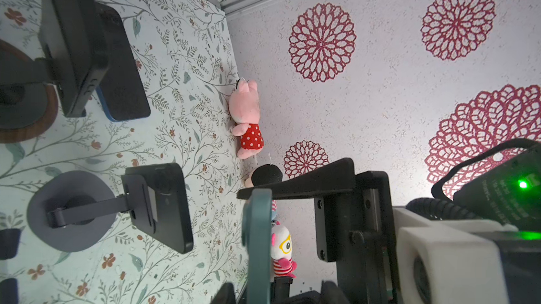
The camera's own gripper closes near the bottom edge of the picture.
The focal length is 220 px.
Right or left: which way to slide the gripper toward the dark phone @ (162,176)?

left

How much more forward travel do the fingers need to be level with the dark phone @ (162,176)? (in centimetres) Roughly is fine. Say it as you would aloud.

ten centimetres

